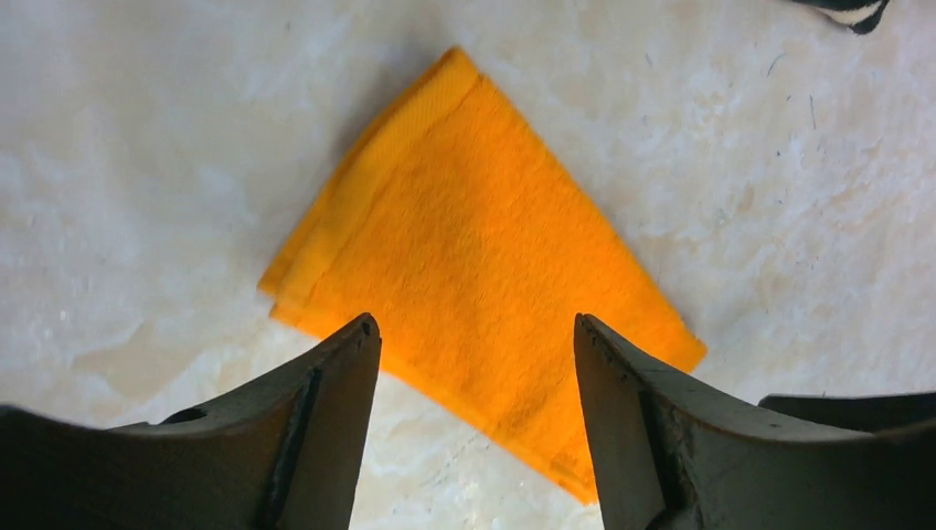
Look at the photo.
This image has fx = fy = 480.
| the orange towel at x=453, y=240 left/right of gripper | Left |
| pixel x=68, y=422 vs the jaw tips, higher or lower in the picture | Lower |
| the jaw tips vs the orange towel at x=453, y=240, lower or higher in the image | Lower |
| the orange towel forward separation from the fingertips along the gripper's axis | 64 millimetres |
